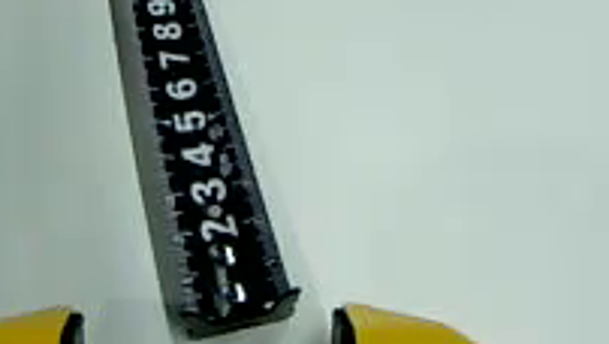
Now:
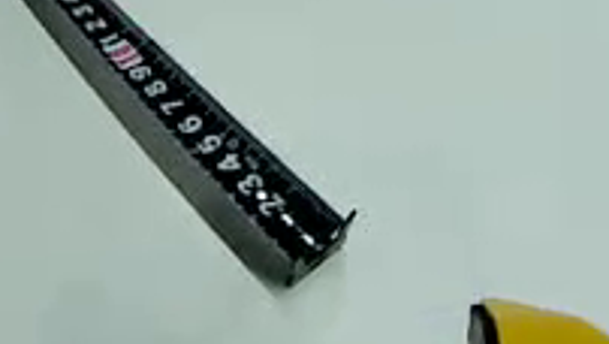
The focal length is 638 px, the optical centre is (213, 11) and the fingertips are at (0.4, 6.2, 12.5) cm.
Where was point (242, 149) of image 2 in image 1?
[223, 144]
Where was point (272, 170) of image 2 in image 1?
[242, 185]
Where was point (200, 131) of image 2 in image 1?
[189, 101]
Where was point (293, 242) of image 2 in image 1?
[215, 290]
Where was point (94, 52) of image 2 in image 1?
out of view
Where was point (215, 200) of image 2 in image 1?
[158, 196]
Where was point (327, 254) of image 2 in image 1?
[249, 325]
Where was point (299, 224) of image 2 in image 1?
[239, 269]
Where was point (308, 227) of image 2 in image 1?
[247, 277]
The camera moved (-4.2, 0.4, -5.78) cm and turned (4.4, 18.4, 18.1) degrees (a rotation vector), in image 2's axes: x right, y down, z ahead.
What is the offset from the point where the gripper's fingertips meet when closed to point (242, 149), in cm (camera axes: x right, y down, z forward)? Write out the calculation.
Same point in image 1: (223, 144)
Lens distortion: small
Corrected for the turn = (223, 144) rotated by (-4.4, -18.4, -18.1) degrees = (66, 225)
Shift in x = 66 - 242 = -176 px
Pixels from centre = 66 - 213 = -147 px
Depth = (focal length * move right - pixels from centre * move ahead) / shift = (638 * (-4.2) - (-147) * (-5.78)) / (-176) = (-2679.6 - 849.66) / (-176) = -3529.26 / (-176) = 20.1 cm
Right of the camera = (x - centre x) * depth / focal length = (242 - 213) * 20.1 / 638 = 0.9 cm
Down from the camera = (y - centre y) * depth / focal length = (149 - 11) * 20.1 / 638 = 4.3 cm
Offset = (right, down, depth) - fingertips = (0.9, 4.3, 20.1) - (0.4, 6.2, 12.5) = (0.5, -1.9, 7.6) cm
Would the fingertips close on that exact spot? no
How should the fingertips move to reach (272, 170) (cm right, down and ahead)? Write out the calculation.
Same point in image 1: (242, 185)
Lens distortion: small
Corrected for the turn = (242, 185) rotated by (-4.4, -18.4, -18.1) degrees = (99, 258)
Shift in x = 99 - 272 = -173 px
Pixels from centre = 99 - 213 = -114 px
Depth = (focal length * move right - pixels from centre * move ahead) / shift = (638 * (-4.2) - (-114) * (-5.78)) / (-173) = (-2679.6 - 658.92) / (-173) = -3338.52 / (-173) = 19.3 cm
Right of the camera = (x - centre x) * depth / focal length = (272 - 213) * 19.3 / 638 = 1.8 cm
Down from the camera = (y - centre y) * depth / focal length = (170 - 11) * 19.3 / 638 = 4.8 cm
Offset = (right, down, depth) - fingertips = (1.8, 4.8, 19.3) - (0.4, 6.2, 12.5) = (1.4, -1.4, 6.8) cm
Would the fingertips close on that exact spot? no
